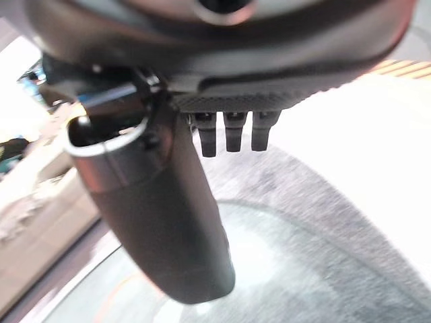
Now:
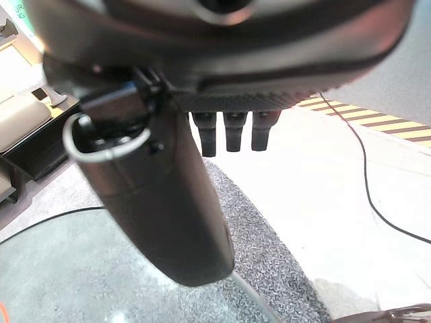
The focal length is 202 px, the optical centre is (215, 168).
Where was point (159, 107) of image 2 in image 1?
on the gripper
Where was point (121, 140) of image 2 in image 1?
moved
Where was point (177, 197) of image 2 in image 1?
moved
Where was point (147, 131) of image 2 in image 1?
moved
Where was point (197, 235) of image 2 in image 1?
moved
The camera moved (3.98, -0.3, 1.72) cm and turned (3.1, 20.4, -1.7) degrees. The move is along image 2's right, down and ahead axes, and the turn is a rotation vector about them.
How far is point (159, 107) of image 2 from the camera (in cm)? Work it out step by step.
Same point in image 1: it moves with the camera, so can't triangulate
Depth ≈ 7.2 cm
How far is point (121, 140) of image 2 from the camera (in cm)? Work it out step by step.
Same point in image 1: it moved, so can't triangulate
Depth ≈ 7.2 cm
